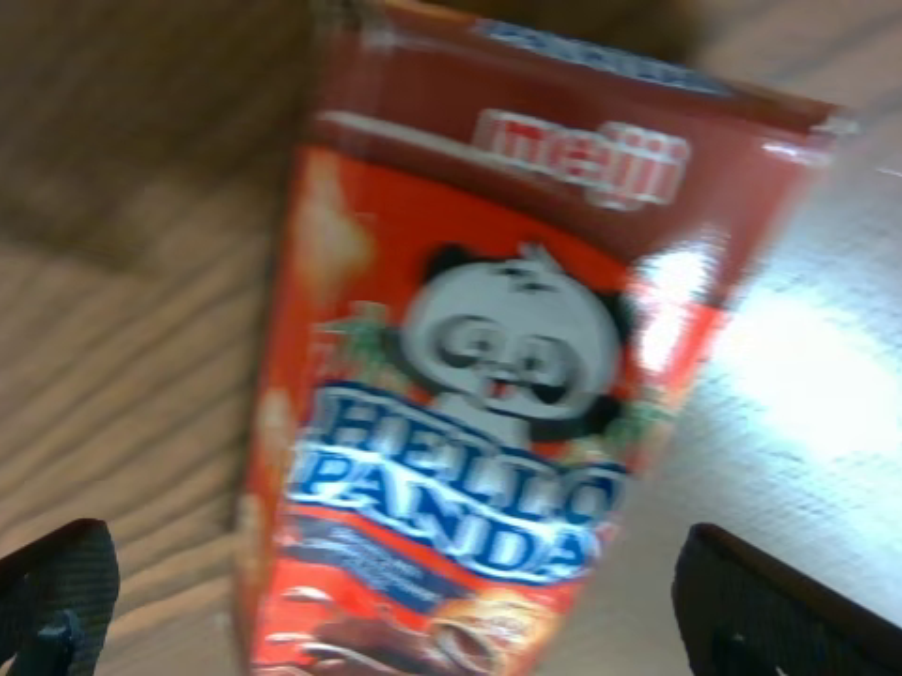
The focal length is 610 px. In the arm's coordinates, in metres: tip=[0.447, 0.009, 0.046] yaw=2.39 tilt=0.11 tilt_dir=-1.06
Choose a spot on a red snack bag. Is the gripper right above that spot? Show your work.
Red snack bag: pixel (549, 181)
Where the gripper would land: (392, 505)
Gap right in the picture ≈ 0.020 m
Gap up in the picture ≈ 0.057 m
Picture right, in the arm's axes = (cos(yaw), sin(yaw)) = (cos(2.39), sin(2.39)) = (-0.731, 0.683)
Picture up, in the arm's axes = (-sin(yaw), cos(yaw)) = (-0.683, -0.731)
Move = gap right * picture right + gap up * picture up = 0.020 * (-0.731, 0.683) + 0.057 * (-0.683, -0.731) = (-0.054, -0.028) m
New position = tip + move = (0.447, 0.009) + (-0.054, -0.028) = (0.393, -0.019) m
Length of the move = sqrt((-0.054)^2 + (-0.028)^2) = 0.061 m
Lined up (within 0.02 m)? 0.061 >= 0.02, so no
